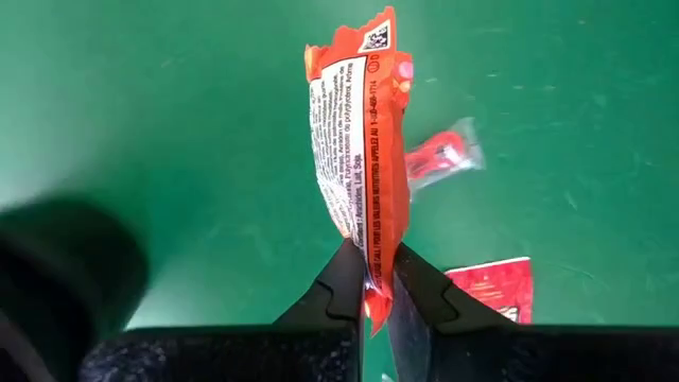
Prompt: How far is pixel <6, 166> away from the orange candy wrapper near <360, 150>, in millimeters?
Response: 281

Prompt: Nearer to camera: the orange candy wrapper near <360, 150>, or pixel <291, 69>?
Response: orange candy wrapper near <360, 150>

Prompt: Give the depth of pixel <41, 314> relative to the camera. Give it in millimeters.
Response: 153

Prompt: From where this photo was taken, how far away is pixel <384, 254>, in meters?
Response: 0.089

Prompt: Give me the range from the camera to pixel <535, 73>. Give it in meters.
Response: 0.226

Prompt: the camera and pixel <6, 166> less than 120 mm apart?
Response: No.

